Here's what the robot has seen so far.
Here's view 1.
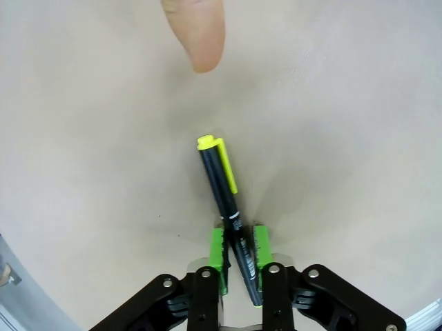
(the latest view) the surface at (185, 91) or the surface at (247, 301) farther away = The surface at (247, 301)
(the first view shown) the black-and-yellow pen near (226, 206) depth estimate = 14.0 cm
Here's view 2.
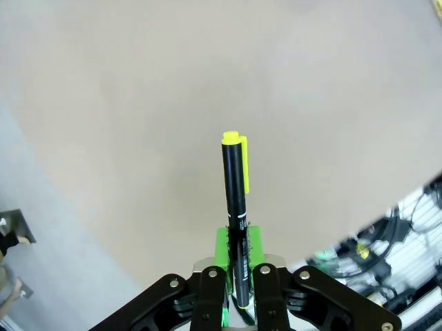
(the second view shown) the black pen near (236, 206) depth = 13.0 cm
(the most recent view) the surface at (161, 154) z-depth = 28.4 cm
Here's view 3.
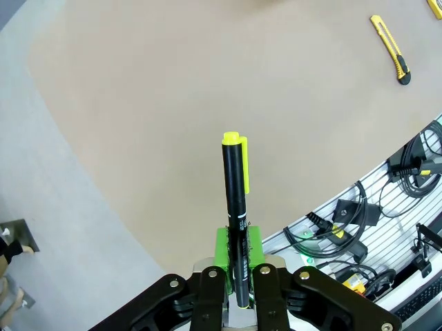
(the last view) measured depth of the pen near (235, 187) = 12.6 cm
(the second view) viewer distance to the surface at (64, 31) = 23.4 cm
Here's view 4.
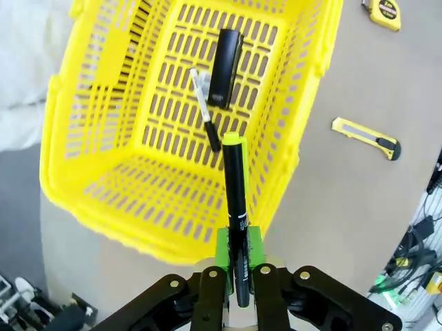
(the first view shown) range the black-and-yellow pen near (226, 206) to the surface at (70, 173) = 11.0 cm
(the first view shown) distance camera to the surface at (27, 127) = 14.5 cm
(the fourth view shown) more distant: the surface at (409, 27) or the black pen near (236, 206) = The surface at (409, 27)
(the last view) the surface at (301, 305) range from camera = 9.5 cm
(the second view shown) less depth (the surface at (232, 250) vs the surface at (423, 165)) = The surface at (232, 250)
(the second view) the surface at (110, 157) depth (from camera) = 28.8 cm
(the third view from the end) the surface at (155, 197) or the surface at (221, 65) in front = The surface at (221, 65)
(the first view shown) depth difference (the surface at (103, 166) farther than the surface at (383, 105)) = 2.7 cm
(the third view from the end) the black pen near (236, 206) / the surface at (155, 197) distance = 19.5 cm
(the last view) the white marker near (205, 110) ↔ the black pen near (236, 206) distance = 26.7 cm
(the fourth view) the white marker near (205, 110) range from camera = 37.2 cm
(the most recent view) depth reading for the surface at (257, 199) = 24.2 cm
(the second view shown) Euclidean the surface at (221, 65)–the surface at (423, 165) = 30.8 cm
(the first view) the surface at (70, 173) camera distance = 15.3 cm
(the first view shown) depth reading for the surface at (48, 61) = 12.8 cm
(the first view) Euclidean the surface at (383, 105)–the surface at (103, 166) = 17.5 cm
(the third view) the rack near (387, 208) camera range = 59.3 cm
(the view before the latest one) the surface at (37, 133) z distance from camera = 128.0 cm
